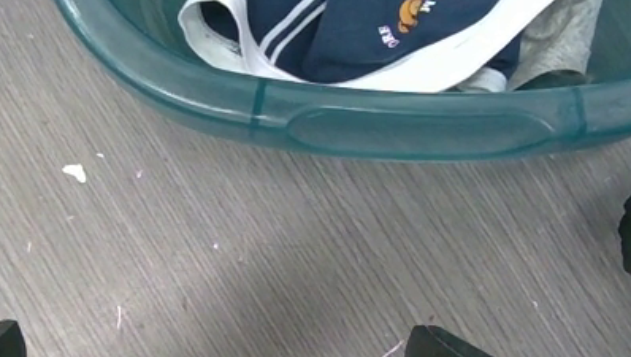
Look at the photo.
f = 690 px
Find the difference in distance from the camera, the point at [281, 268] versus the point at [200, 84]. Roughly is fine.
Close to 77 mm.
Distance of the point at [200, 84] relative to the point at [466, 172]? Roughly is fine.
It's about 140 mm.
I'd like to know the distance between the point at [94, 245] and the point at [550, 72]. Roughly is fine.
Around 197 mm.
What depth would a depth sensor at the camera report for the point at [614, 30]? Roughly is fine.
Looks like 313 mm.
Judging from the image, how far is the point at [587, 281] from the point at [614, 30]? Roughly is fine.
They're about 105 mm apart.
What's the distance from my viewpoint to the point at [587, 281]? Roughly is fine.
I'd estimate 306 mm.
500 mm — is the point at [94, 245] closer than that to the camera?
yes
